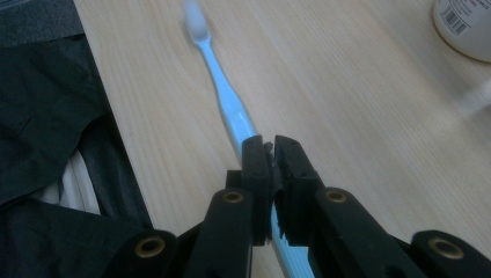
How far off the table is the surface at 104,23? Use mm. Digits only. 0
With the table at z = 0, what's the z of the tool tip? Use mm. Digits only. 30
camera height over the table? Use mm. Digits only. 138
